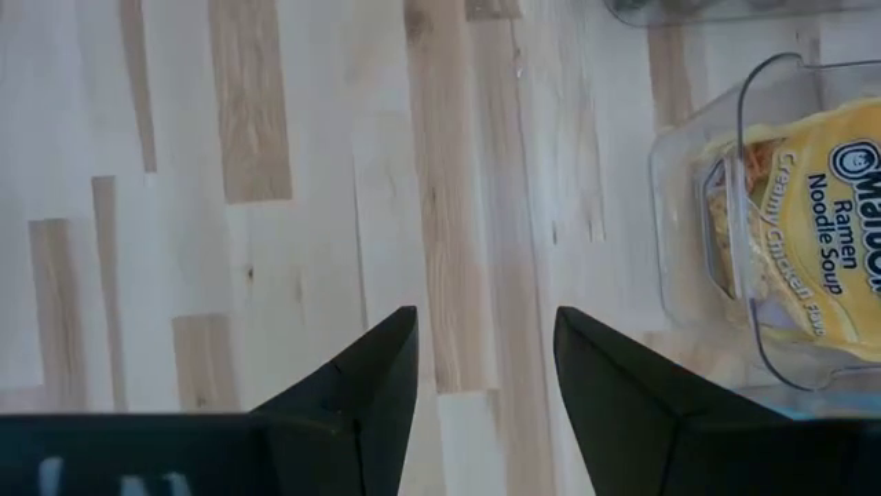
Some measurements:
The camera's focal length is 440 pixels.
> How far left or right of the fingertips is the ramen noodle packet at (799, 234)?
19.9 cm right
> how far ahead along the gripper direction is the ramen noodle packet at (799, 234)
15.0 cm
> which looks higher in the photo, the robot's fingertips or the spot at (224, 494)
the robot's fingertips
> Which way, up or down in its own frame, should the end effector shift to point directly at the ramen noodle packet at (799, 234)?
down
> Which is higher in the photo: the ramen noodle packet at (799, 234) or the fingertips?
the ramen noodle packet at (799, 234)
